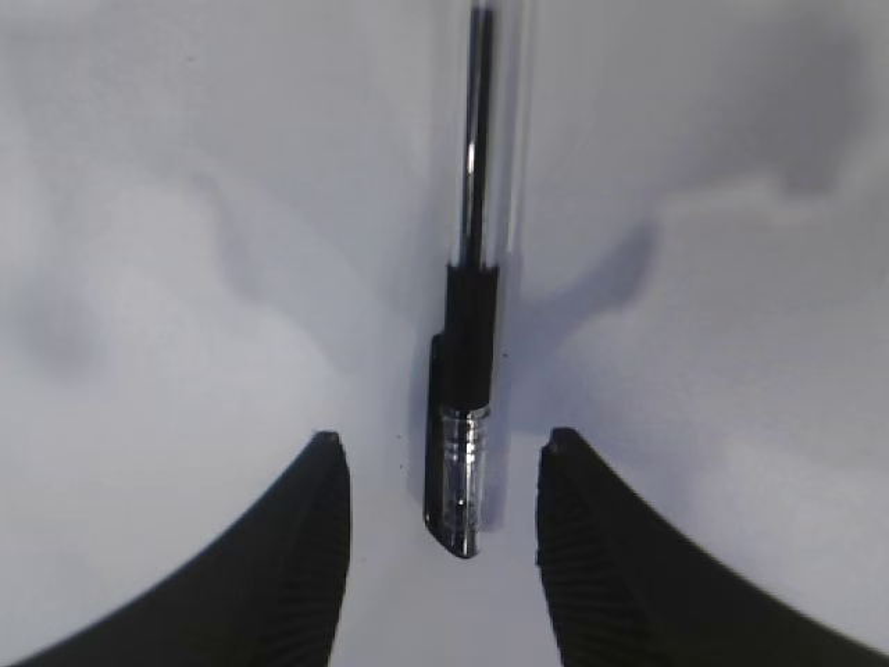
vertical fingertip jog to the pen at pixel [470, 349] in wrist frame ... 9 millimeters up
the pen at pixel [470, 349] along-axis offset from the fingertips ... 22 millimeters
side shift to align with the pen at pixel [470, 349] ... 6 millimeters right
